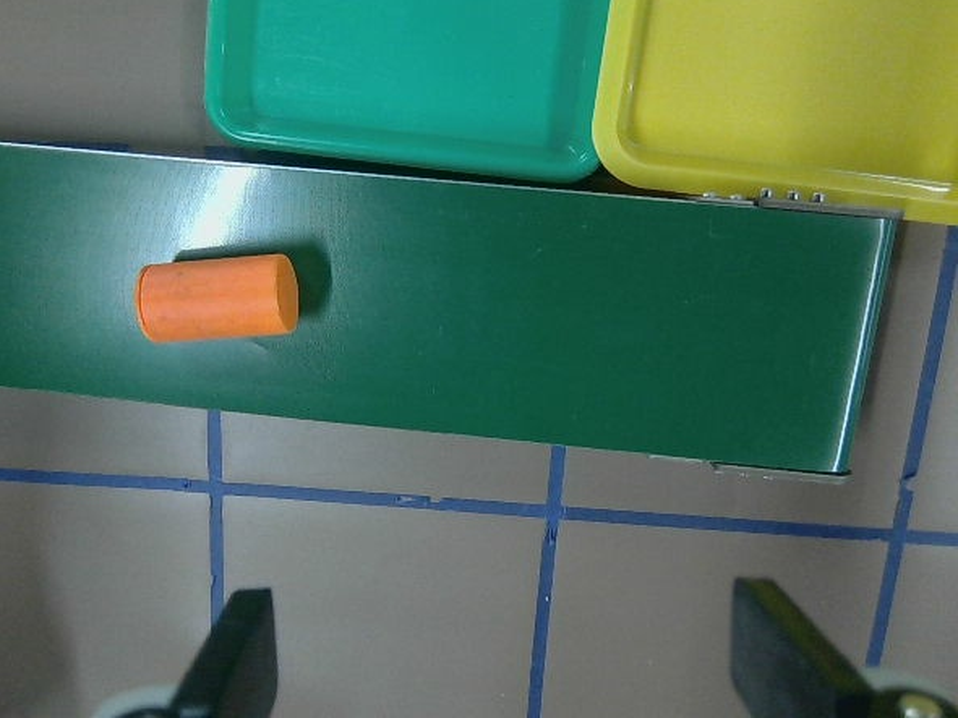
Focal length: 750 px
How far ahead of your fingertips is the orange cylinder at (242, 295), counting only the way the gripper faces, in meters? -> The orange cylinder at (242, 295): 0.264 m.
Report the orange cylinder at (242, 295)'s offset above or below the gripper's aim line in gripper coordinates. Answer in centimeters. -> It's 4.7 cm up in the gripper's frame.
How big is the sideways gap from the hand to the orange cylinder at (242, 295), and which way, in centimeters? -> 12.4 cm left, more or less.
